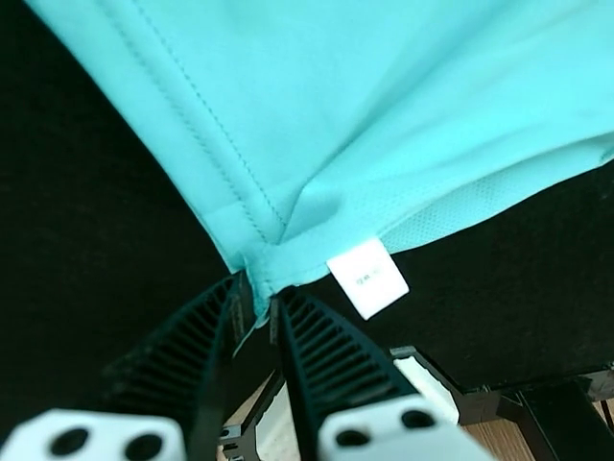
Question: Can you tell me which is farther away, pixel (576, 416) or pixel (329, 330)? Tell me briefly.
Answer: Given pixel (576, 416) and pixel (329, 330), the farther one from the lens is pixel (576, 416).

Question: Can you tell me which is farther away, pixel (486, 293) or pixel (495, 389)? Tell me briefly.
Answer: Given pixel (486, 293) and pixel (495, 389), the farther one from the lens is pixel (495, 389).

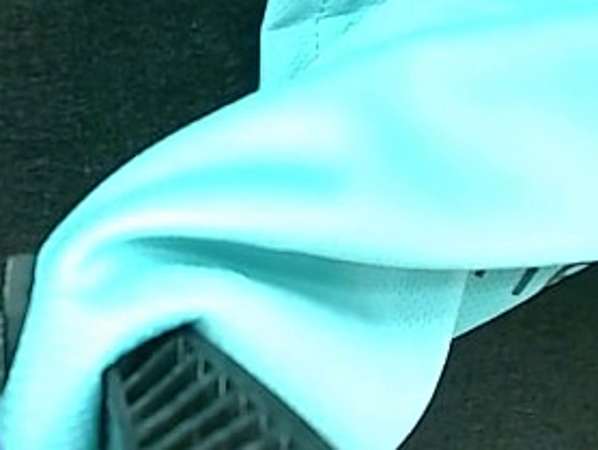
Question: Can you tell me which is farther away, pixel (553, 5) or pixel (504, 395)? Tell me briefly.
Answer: Given pixel (553, 5) and pixel (504, 395), the farther one from the lens is pixel (504, 395).

